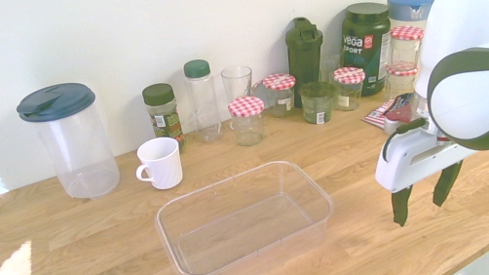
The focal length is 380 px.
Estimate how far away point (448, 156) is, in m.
0.555
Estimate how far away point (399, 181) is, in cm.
52.4
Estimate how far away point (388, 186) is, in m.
0.523
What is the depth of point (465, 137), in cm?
37.1
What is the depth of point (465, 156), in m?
0.578
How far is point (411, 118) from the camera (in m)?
0.528
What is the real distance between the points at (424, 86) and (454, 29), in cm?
8.0
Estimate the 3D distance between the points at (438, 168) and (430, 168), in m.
0.021
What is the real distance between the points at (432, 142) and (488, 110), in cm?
17.8
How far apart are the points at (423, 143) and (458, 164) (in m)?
0.127
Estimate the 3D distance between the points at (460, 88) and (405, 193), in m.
0.237
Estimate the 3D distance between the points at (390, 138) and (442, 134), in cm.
7.0
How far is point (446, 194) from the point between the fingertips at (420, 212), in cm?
5.0
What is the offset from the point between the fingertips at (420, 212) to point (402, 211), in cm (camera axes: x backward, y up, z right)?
4.6, 0.8, -4.4
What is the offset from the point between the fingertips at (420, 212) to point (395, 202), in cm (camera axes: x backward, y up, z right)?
4.1, 2.0, -5.3
